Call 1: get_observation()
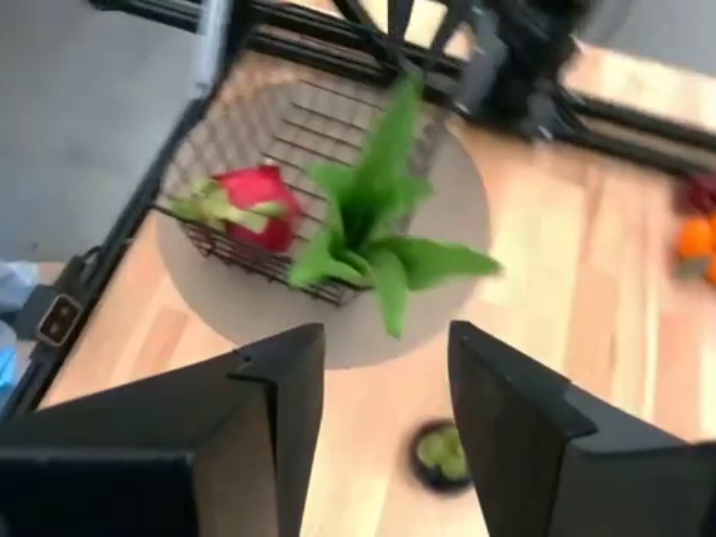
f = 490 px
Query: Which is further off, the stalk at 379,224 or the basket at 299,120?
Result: The basket is further.
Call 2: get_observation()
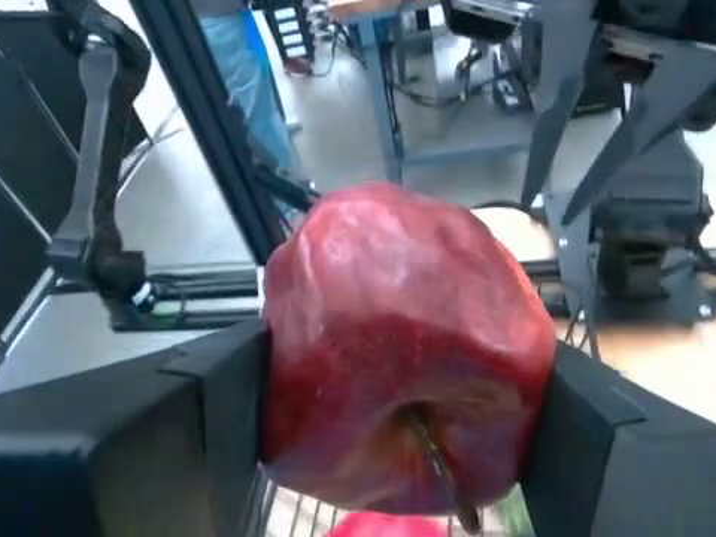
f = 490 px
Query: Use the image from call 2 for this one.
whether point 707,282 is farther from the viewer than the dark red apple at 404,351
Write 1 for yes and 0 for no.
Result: 1
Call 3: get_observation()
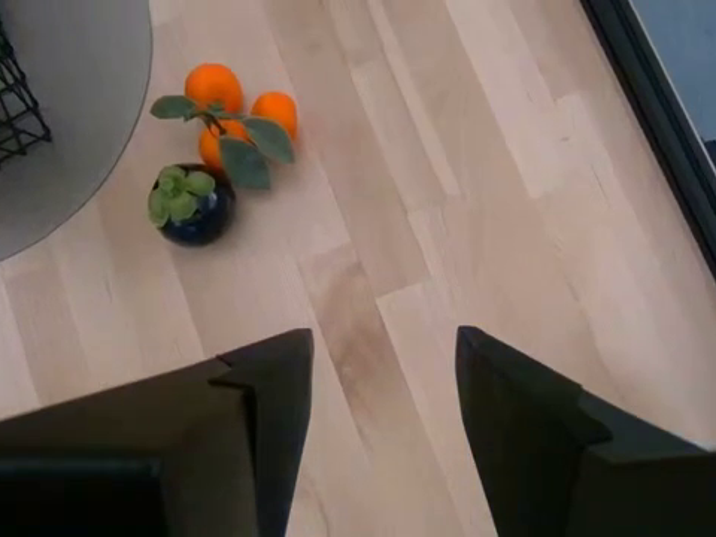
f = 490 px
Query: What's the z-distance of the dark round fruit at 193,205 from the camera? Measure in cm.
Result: Around 32.1 centimeters.
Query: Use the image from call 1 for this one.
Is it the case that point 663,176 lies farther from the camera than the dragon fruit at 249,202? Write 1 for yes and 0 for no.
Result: 1
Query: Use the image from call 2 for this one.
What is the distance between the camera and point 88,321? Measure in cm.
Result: Somewhere near 203.6 centimeters.
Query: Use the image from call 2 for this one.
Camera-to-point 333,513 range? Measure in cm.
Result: I'd estimate 43.6 centimeters.
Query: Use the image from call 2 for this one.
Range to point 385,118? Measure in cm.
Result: Approximately 165.9 centimeters.
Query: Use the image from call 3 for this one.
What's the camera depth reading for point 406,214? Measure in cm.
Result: Point 406,214 sits about 38.0 centimeters away.
